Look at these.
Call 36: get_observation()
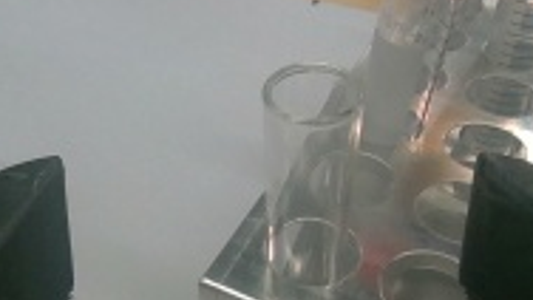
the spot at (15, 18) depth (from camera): 342mm.
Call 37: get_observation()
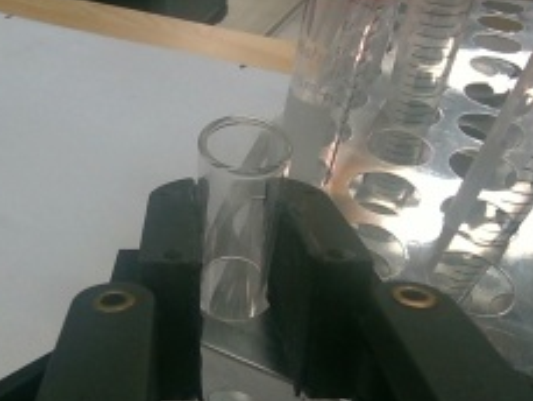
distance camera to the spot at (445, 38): 150mm.
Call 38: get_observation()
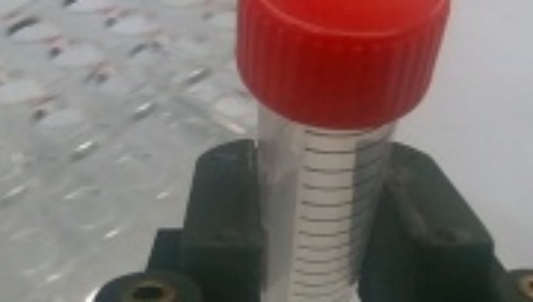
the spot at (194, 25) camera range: 225mm.
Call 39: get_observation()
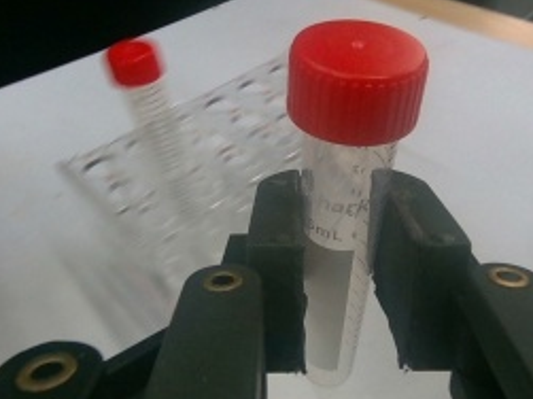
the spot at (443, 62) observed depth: 404mm.
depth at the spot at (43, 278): 275mm.
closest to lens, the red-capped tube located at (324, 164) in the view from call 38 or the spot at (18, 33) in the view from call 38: The red-capped tube located at (324, 164) in the view from call 38.
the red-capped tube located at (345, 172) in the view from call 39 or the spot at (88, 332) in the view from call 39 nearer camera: The red-capped tube located at (345, 172) in the view from call 39.
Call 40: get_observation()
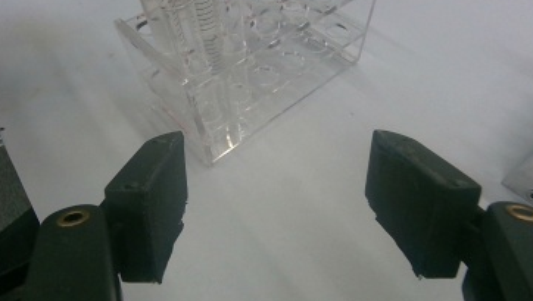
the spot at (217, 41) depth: 181mm.
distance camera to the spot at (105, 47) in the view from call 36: 320mm.
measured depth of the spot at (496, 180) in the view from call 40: 205mm.
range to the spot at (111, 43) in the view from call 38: 218mm.
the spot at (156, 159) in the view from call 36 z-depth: 252mm.
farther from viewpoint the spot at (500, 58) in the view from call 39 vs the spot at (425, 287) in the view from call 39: The spot at (500, 58) in the view from call 39.
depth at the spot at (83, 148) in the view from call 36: 256mm.
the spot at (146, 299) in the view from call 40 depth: 168mm.
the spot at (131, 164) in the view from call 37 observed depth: 257mm.
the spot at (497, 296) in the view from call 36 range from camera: 89mm.
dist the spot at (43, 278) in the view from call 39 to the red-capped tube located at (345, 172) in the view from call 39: 254mm.
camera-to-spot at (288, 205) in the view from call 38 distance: 72mm.
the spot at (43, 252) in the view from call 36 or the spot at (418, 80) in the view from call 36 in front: The spot at (43, 252) in the view from call 36.
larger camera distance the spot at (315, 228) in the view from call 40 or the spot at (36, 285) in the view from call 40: The spot at (315, 228) in the view from call 40.
